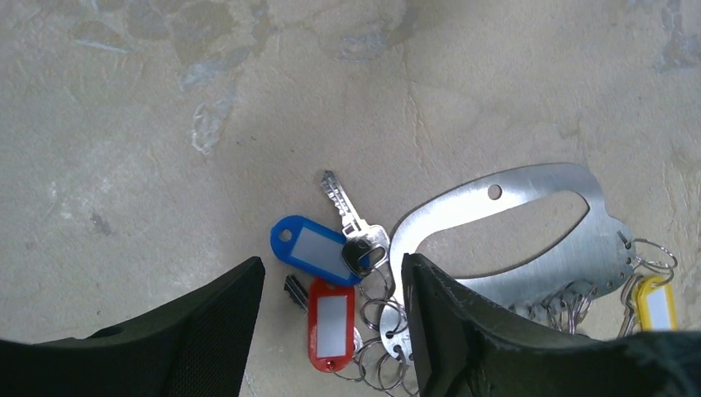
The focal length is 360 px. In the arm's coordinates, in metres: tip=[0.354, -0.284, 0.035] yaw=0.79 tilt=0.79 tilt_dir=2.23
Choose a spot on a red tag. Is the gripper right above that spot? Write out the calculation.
Red tag: pixel (331, 298)
Spot straight below the gripper: (333, 251)
Error right in the image: about 0.001 m
Error up in the image: about -0.023 m
Image right, in the arm's axes = (cos(yaw), sin(yaw)) = (cos(0.79), sin(0.79)) = (0.704, 0.710)
Image up, in the arm's axes = (-sin(yaw), cos(yaw)) = (-0.710, 0.704)
Move = error right * image right + error up * image up = 0.001 * (0.704, 0.710) + (-0.023) * (-0.710, 0.704) = (0.017, -0.015) m
Target = tip + move = (0.354, -0.284) + (0.017, -0.015) = (0.371, -0.299) m
Length of the move = sqrt(0.017^2 + (-0.015)^2) = 0.023 m
Lined up (within 0.02 m)? 0.023 >= 0.02, so no
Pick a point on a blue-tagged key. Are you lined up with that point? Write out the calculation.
Blue-tagged key: pixel (305, 243)
Spot straight below the gripper: (333, 251)
Error right in the image: about -0.013 m
Error up in the image: about 0.004 m
Image right, in the arm's axes = (cos(yaw), sin(yaw)) = (cos(0.79), sin(0.79)) = (0.704, 0.710)
Image up, in the arm's axes = (-sin(yaw), cos(yaw)) = (-0.710, 0.704)
Move = error right * image right + error up * image up = -0.013 * (0.704, 0.710) + 0.004 * (-0.710, 0.704) = (-0.012, -0.006) m
Target = tip + move = (0.354, -0.284) + (-0.012, -0.006) = (0.342, -0.290) m
Length of the move = sqrt((-0.012)^2 + (-0.006)^2) = 0.013 m
Lined up (within 0.02 m)? 0.013 < 0.02, so yes
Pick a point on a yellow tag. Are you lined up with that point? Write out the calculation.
Yellow tag: pixel (655, 309)
Spot straight below the gripper: (333, 251)
Error right in the image: about 0.188 m
Error up in the image: about -0.039 m
Image right, in the arm's axes = (cos(yaw), sin(yaw)) = (cos(0.79), sin(0.79)) = (0.704, 0.710)
Image up, in the arm's axes = (-sin(yaw), cos(yaw)) = (-0.710, 0.704)
Move = error right * image right + error up * image up = 0.188 * (0.704, 0.710) + (-0.039) * (-0.710, 0.704) = (0.160, 0.106) m
Target = tip + move = (0.354, -0.284) + (0.160, 0.106) = (0.514, -0.178) m
Length of the move = sqrt(0.160^2 + 0.106^2) = 0.192 m
Lined up (within 0.02 m)? 0.192 >= 0.02, so no
